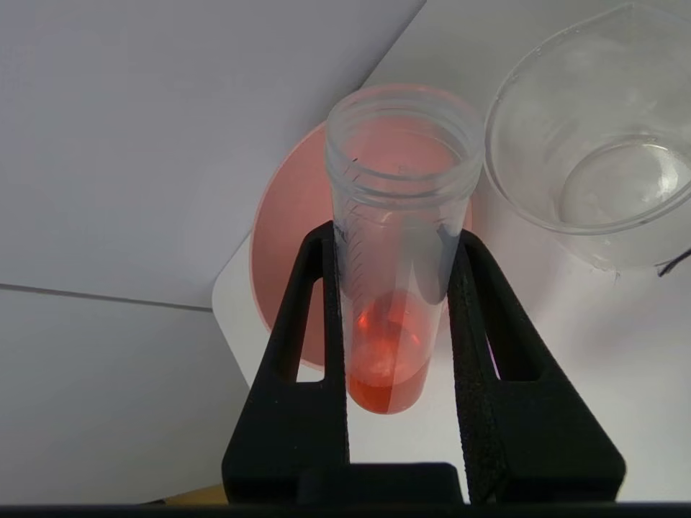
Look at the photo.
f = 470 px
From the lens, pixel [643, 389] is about 227 mm away.
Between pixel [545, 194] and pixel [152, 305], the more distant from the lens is pixel [152, 305].
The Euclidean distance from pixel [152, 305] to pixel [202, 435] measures 308 mm.
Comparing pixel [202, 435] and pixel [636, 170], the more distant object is pixel [202, 435].
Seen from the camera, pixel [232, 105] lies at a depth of 322 mm.
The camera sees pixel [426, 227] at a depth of 100 mm.
